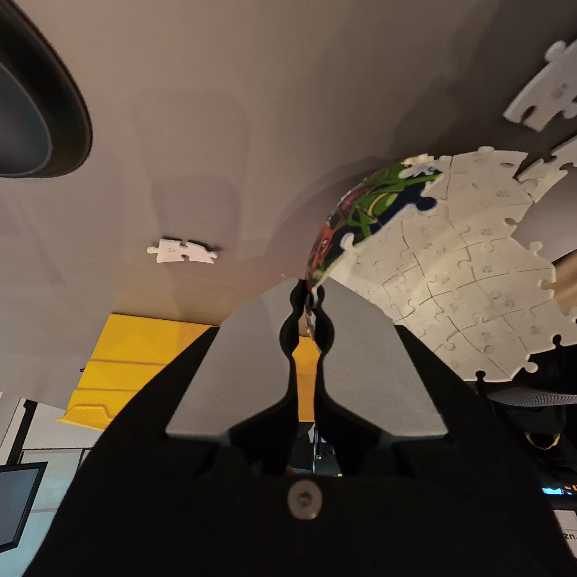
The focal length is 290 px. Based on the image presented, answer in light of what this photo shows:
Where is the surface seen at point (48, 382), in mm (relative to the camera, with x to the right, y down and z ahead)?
(-497, 201, 622)

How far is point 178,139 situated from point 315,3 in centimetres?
7.5

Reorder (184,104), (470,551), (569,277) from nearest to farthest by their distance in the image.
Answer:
(470,551) < (184,104) < (569,277)

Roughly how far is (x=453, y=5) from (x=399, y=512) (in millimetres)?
141

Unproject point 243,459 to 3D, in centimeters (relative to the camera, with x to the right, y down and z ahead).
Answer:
(-0.9, 3.5, 5.7)

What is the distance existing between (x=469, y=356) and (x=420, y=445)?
138mm

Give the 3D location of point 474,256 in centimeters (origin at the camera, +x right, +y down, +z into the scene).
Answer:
(11.5, -1.9, 16.9)

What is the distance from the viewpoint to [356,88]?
0.115m

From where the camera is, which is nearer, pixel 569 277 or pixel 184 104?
pixel 184 104

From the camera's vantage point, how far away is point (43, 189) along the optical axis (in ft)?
0.539

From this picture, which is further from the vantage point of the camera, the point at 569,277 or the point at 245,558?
the point at 569,277

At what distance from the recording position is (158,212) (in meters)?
0.178

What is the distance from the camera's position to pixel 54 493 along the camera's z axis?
3.788m

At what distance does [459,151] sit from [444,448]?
136 millimetres

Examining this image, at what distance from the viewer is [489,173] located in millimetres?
127

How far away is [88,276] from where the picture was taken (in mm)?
242

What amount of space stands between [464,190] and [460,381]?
11.5 centimetres

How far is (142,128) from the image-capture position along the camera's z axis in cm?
13.3

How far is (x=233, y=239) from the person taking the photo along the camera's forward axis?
7.79 inches

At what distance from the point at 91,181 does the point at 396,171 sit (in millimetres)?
152

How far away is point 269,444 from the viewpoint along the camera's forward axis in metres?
0.071

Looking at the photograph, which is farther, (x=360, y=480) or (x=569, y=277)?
(x=569, y=277)

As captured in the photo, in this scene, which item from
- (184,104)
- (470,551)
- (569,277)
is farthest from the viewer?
(569,277)
